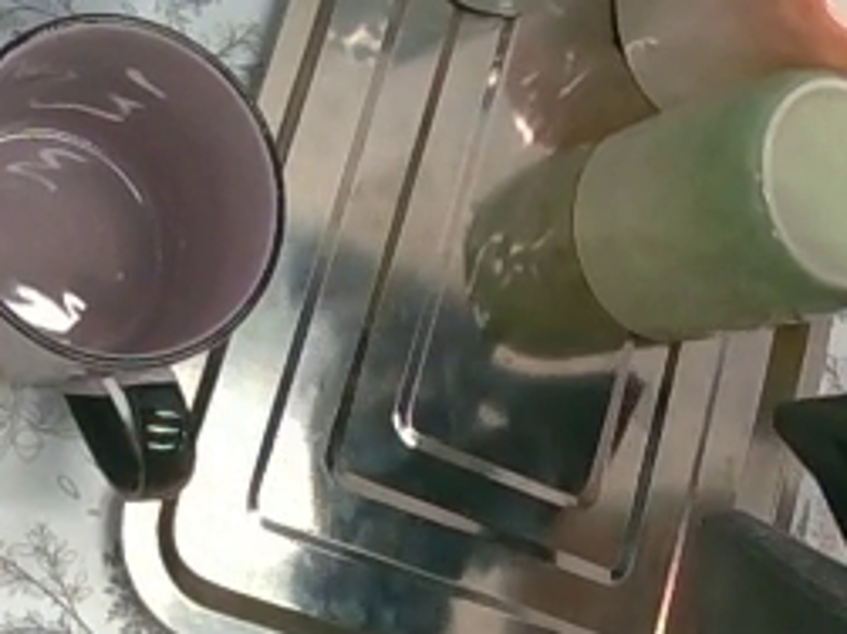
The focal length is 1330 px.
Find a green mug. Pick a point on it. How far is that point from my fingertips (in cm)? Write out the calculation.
Where the fingertips would meet: at (302, 536), depth: about 14.9 cm
Green mug: at (750, 210), depth: about 42.0 cm
Forward = object depth - fingertip depth = 42.0 - 14.9 = 27.1 cm
Right of the fingertips: about 14.0 cm
Down from the fingertips: about -7.1 cm
Straight-line distance = sqrt(forward^2 + right^2 + down^2) = sqrt(27.1^2 + 14.0^2 + (-7.1)^2) = 31.3 cm
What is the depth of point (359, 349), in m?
0.452
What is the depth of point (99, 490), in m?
0.409
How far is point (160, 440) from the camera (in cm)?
33.9
